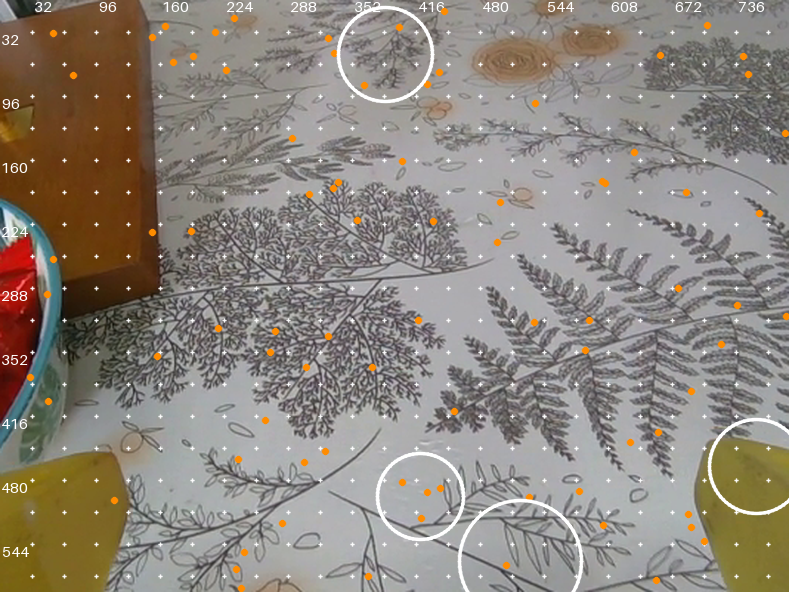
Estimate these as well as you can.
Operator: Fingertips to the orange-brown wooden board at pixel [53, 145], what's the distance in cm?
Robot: 22.7cm
